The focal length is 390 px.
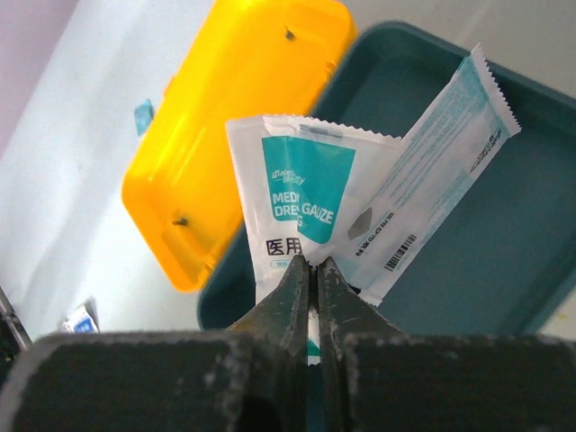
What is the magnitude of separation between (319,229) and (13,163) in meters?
0.644

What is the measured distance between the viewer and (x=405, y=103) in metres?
0.220

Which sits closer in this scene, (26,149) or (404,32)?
(404,32)

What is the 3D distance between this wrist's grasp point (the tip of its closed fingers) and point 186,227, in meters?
0.196

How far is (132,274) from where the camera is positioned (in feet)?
1.531

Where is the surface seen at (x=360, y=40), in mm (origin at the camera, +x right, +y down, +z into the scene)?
(40, -97, 210)

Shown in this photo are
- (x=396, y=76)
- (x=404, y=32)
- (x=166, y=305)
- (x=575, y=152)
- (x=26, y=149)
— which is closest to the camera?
(x=575, y=152)

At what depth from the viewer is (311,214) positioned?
0.131 meters

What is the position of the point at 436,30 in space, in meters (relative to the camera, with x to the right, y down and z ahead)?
(0.124, -0.155, 0.312)

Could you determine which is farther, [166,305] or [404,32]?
[166,305]

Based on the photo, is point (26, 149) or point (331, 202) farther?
point (26, 149)

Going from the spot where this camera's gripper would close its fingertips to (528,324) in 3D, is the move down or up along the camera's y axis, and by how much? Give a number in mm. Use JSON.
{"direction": "down", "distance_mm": 33}

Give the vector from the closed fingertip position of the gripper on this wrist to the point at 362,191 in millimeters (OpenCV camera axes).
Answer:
(14, -26, -20)

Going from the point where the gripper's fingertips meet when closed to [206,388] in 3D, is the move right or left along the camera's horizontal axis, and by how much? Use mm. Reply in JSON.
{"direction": "left", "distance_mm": 17}

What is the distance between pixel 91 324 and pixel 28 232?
192 mm

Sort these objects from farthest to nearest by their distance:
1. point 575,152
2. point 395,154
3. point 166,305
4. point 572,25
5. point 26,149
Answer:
point 26,149
point 166,305
point 572,25
point 575,152
point 395,154

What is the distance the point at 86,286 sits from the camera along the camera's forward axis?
505mm

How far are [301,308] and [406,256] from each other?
0.238 feet

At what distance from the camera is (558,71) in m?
0.267

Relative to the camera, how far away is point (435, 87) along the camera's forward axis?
0.693 feet

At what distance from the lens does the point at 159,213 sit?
34.2 cm

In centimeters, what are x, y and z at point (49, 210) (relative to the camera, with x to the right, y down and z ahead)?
(-32.9, -0.8, 55.7)

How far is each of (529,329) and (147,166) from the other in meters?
0.325

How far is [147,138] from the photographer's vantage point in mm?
355

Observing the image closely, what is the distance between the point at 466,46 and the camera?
29.9cm

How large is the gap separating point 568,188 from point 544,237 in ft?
0.084
